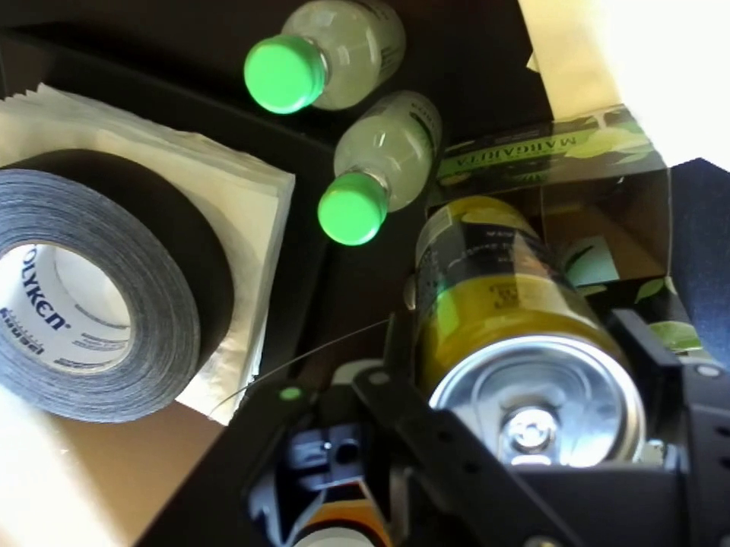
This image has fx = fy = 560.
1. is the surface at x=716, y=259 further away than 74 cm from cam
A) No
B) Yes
A)
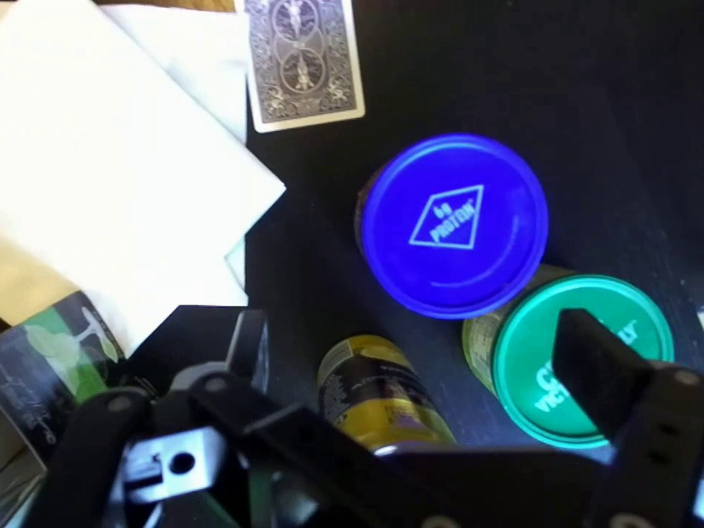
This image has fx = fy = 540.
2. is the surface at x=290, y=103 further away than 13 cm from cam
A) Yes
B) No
A)
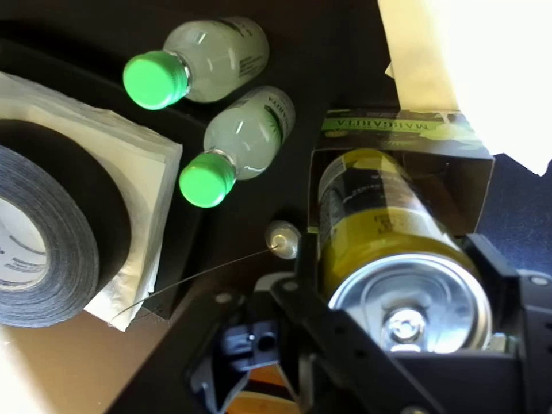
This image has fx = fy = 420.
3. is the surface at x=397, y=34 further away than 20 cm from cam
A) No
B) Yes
B)
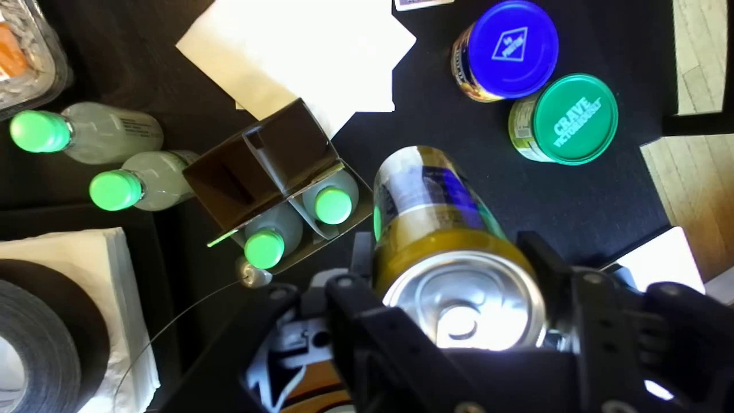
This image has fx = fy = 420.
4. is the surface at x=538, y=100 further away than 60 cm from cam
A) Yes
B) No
B)
